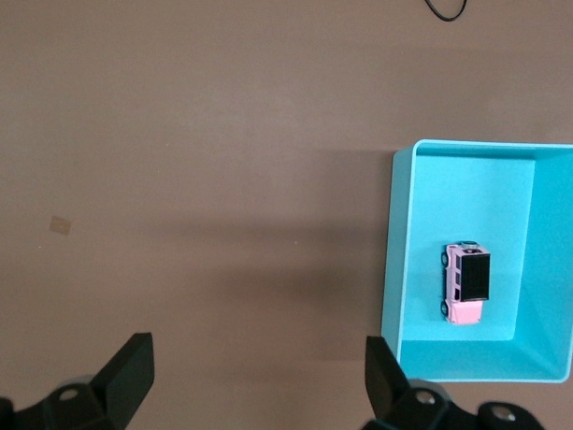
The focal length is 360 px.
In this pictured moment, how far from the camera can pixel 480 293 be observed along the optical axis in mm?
522

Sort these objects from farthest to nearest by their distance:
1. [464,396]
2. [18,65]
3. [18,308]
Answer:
[464,396], [18,308], [18,65]

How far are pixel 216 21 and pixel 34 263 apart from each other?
0.447 m

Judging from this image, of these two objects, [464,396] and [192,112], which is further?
[464,396]

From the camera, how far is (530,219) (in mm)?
559

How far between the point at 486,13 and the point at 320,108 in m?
0.278

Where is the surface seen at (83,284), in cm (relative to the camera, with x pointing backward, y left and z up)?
(-54.8, 30.9, -10.6)

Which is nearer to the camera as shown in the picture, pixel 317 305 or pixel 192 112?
pixel 192 112

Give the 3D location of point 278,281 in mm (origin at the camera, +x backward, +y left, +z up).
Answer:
(-559, 13, -103)

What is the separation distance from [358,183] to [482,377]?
0.318 meters

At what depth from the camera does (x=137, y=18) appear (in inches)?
19.73

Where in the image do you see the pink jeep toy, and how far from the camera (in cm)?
(465, 283), 51.9 cm

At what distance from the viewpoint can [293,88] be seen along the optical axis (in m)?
0.522

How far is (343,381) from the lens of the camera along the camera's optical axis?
586 millimetres

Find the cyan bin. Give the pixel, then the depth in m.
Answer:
(401, 259), 0.479 m

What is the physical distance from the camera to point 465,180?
549mm

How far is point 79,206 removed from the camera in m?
0.532

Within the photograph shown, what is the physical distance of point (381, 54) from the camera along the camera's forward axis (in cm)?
52.1

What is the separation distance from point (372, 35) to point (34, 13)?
1.555ft
